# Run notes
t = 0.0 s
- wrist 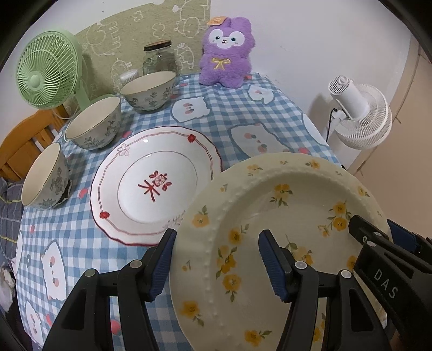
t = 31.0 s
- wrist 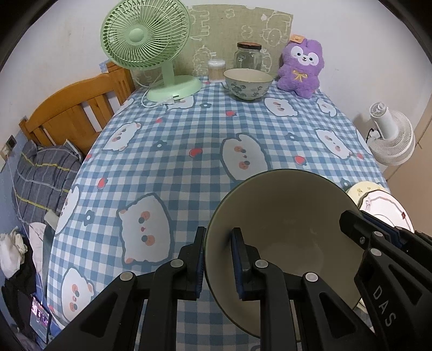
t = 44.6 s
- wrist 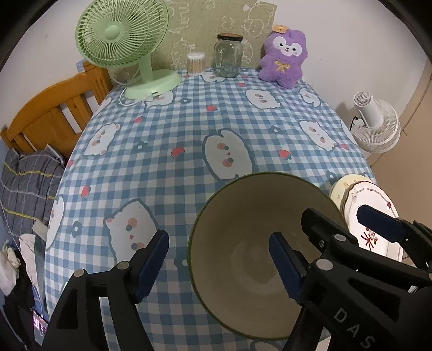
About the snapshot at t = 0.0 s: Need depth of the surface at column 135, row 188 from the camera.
roughly 20.9 cm
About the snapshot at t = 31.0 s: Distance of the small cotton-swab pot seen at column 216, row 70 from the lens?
roughly 40.8 cm
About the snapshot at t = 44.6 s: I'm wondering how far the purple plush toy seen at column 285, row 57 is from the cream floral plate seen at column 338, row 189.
roughly 40.9 cm
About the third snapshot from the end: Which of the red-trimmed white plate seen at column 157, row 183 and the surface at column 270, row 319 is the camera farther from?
the red-trimmed white plate seen at column 157, row 183
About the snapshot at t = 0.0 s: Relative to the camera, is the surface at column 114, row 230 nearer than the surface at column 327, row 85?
yes
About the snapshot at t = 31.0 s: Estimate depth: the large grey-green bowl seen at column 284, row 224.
roughly 13.7 cm
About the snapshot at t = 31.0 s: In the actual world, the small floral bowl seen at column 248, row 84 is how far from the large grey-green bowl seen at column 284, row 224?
roughly 31.1 cm
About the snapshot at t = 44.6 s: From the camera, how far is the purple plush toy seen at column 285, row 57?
roughly 34.2 cm
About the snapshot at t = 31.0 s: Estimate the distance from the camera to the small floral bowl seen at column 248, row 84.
roughly 30.7 cm
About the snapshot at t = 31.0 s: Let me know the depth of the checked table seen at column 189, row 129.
roughly 31.5 cm
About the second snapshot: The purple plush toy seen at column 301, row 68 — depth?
roughly 35.0 cm
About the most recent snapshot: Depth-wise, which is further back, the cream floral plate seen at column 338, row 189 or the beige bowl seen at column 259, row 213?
the cream floral plate
